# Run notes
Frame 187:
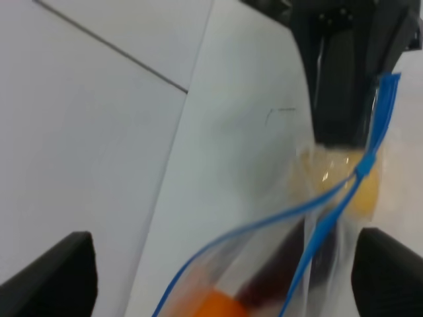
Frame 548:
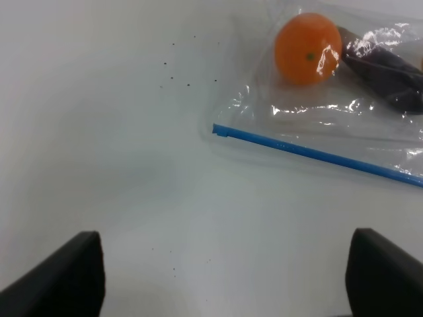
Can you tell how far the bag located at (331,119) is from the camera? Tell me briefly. About 43.6 cm from the camera.
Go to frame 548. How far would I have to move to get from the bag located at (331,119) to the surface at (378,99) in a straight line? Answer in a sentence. I get 6.3 cm.
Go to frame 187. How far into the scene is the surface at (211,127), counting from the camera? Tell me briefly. About 52.7 cm from the camera.
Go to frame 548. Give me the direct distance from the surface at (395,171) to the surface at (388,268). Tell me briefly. approx 33.3 cm
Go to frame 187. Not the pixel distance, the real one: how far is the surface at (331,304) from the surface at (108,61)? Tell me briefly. Approximately 49.0 cm.
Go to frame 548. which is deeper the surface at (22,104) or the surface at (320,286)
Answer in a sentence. The surface at (22,104) is farther.
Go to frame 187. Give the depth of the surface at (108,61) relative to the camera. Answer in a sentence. The surface at (108,61) sits about 64.1 cm away.
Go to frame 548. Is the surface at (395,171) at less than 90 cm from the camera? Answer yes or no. Yes.
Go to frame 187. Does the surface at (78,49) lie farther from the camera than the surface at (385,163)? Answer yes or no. Yes.
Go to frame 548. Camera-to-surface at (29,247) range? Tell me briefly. Roughly 36.0 cm from the viewpoint.
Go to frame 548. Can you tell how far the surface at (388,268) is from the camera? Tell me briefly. About 9.8 cm.
